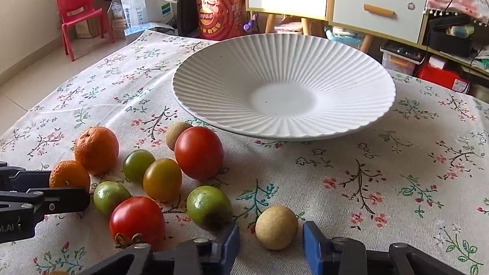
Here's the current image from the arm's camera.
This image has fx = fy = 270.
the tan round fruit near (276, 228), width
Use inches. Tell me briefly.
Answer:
To fit around the tan round fruit near (276, 228), the fingers should spread 0.9 in.
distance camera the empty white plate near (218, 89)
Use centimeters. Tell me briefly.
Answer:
The estimated depth of the empty white plate near (218, 89) from the camera is 25.0 cm.
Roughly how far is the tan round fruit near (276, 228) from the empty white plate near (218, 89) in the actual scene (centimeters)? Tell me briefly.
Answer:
Straight-line distance, the tan round fruit near (276, 228) to the empty white plate near (218, 89): 15.7 cm.
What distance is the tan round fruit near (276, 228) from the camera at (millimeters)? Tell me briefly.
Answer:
From the lens, the tan round fruit near (276, 228) is about 148 mm away.
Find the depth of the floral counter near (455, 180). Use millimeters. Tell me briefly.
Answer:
The distance from the camera to the floral counter near (455, 180) is 192 mm.
